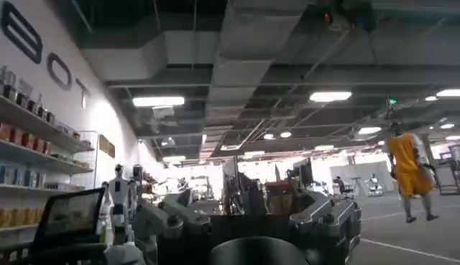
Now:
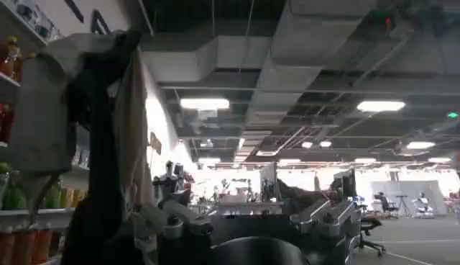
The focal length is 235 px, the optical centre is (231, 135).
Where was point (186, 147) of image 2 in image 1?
[148, 147]
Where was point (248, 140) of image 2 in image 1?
[210, 136]
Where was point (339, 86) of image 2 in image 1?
[292, 78]
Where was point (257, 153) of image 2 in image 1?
[221, 148]
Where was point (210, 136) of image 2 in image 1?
[171, 134]
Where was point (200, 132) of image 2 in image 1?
[160, 131]
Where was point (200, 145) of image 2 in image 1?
[162, 143]
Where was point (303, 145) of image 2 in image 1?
[265, 137]
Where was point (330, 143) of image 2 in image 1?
[290, 134]
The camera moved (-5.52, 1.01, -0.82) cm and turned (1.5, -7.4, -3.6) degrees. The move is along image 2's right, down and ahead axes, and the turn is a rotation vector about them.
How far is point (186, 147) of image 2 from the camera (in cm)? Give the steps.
Same point in image 1: (148, 147)
Lens distortion: small
Without the rotation = (148, 147) rotated by (-1.5, 7.4, 3.6) degrees = (180, 149)
Disparity in x = 180 - 186 = -6 px, too small to triangulate
Depth: about 149.4 cm
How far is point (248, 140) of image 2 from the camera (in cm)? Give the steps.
Same point in image 1: (210, 136)
Lens distortion: small
Without the rotation = (210, 136) rotated by (-1.5, 7.4, 3.6) degrees = (240, 142)
Disparity in x = 240 - 248 = -8 px, too small to triangulate
Depth: about 148.4 cm
